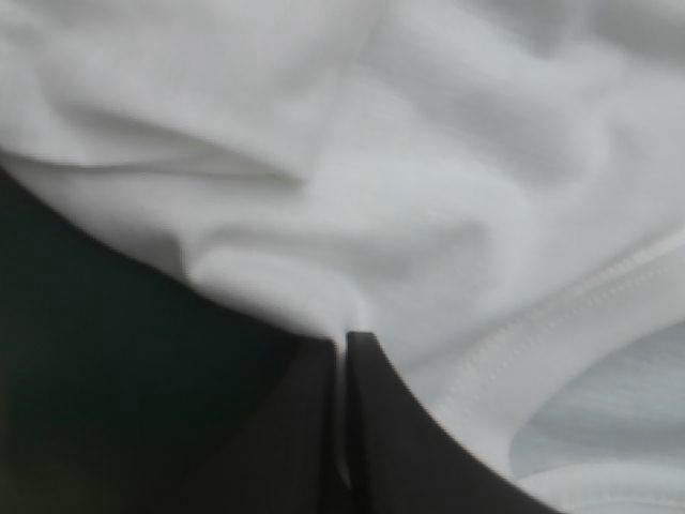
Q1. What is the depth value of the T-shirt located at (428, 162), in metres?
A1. 0.129 metres

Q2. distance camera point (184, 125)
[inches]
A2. 4.3 inches

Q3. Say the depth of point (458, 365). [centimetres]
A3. 13.2 centimetres

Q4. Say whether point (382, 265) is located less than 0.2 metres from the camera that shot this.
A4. yes

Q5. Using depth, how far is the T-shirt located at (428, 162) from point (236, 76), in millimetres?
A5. 49 millimetres

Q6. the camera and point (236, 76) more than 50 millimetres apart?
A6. yes

